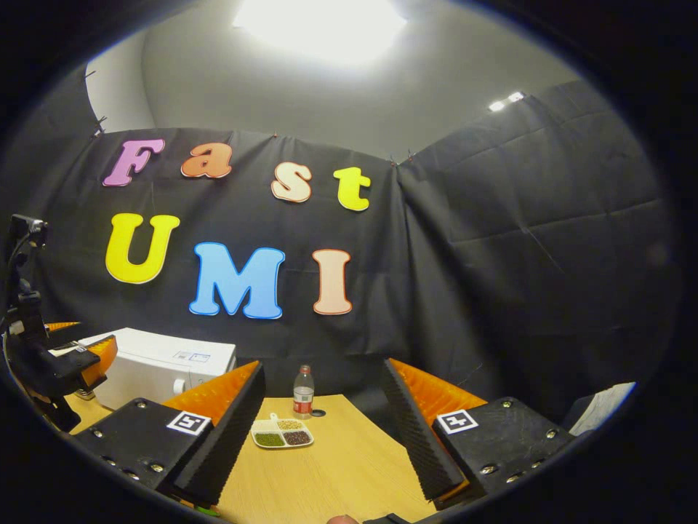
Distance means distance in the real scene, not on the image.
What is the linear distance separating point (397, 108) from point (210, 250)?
1.750 metres

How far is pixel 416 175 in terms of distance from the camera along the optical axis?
1.042 meters

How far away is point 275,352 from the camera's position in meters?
0.770

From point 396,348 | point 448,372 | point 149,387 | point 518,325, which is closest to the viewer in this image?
point 149,387

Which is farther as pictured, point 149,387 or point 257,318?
point 257,318

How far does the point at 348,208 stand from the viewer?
1.018m

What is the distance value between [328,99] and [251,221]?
1465 mm

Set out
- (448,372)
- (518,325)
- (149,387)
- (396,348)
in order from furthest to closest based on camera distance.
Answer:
(396,348) > (448,372) > (518,325) > (149,387)

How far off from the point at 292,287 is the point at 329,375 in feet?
1.383

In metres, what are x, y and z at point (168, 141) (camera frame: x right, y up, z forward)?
(-0.821, 0.658, 0.700)

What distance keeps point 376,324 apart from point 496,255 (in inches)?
22.05

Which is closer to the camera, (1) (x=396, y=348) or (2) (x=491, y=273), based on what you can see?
(2) (x=491, y=273)

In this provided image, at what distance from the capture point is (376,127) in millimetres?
1487

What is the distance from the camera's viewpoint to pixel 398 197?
109.8cm

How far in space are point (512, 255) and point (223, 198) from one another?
1.068 metres

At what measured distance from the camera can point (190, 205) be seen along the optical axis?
2.387 feet

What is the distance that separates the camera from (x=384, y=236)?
1044 millimetres

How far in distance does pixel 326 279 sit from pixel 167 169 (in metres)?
0.886

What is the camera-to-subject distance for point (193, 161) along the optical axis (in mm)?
749

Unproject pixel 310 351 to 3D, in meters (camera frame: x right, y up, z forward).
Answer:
(-0.139, -0.390, 0.820)

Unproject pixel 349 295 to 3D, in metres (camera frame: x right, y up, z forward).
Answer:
(0.003, -0.155, 0.934)

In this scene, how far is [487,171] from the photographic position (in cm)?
70.0
